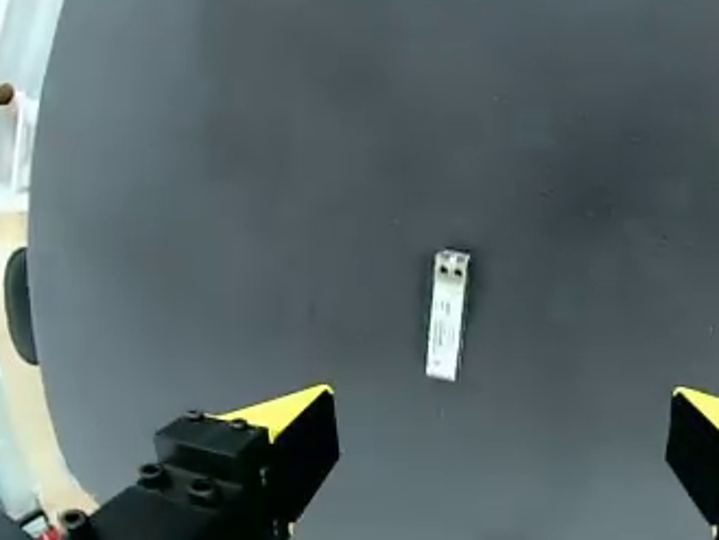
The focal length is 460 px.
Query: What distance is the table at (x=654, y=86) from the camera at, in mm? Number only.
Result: 149
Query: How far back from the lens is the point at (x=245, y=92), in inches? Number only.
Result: 9
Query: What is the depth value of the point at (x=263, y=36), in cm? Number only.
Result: 23
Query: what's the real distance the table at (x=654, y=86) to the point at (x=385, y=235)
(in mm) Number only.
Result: 137
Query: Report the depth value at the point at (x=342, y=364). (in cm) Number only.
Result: 23
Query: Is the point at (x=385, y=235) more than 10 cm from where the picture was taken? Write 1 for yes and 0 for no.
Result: 1
